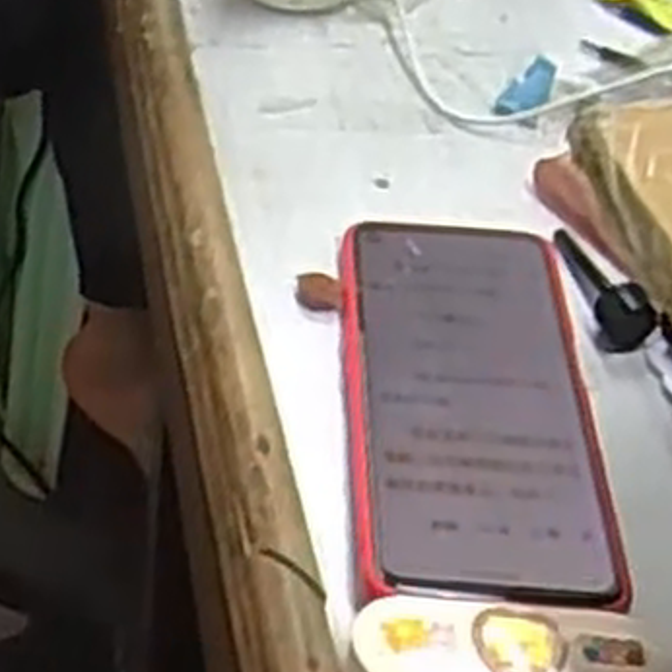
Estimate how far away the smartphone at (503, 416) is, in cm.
46.9
